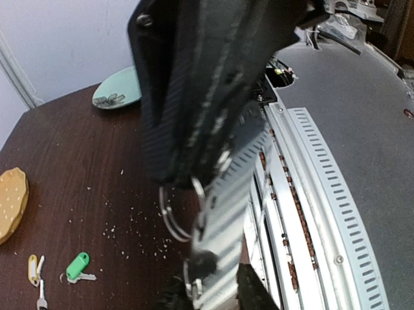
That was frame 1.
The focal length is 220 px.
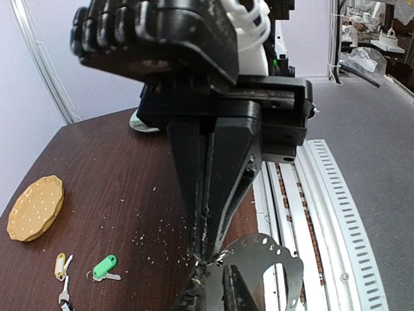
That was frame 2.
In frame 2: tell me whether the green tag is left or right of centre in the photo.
left
